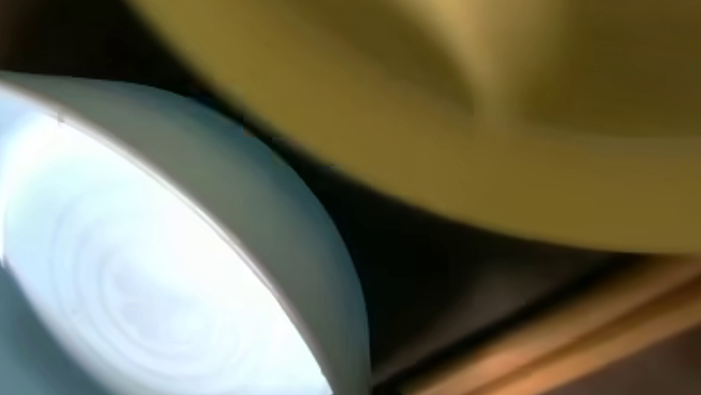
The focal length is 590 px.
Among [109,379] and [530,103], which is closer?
[530,103]

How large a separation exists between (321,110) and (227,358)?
63mm

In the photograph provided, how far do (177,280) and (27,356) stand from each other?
4.8cm

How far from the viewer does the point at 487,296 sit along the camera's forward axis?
11.5 centimetres

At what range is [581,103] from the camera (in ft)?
0.319

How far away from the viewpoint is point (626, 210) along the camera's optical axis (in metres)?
0.101

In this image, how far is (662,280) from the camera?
104 mm

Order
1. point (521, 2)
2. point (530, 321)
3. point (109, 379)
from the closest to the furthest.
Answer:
point (521, 2), point (530, 321), point (109, 379)

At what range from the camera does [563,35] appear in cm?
9.4

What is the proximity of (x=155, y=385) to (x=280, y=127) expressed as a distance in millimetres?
76

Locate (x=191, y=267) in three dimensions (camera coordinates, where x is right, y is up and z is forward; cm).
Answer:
(-3.5, -1.5, 12.7)

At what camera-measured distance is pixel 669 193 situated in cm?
9.8

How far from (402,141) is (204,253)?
5.0cm

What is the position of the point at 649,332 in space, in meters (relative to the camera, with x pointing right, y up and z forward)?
(0.057, -0.026, 0.109)

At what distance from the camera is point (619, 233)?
0.336 feet

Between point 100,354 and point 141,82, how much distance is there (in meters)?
0.071

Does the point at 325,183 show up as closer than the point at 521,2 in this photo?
No

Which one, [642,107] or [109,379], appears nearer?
[642,107]

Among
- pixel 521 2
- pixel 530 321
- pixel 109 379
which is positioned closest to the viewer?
pixel 521 2

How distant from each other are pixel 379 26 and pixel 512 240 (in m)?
0.046

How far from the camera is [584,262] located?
4.21 inches

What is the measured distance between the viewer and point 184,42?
111 millimetres

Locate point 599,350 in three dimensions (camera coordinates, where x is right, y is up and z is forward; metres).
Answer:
(0.049, -0.030, 0.113)
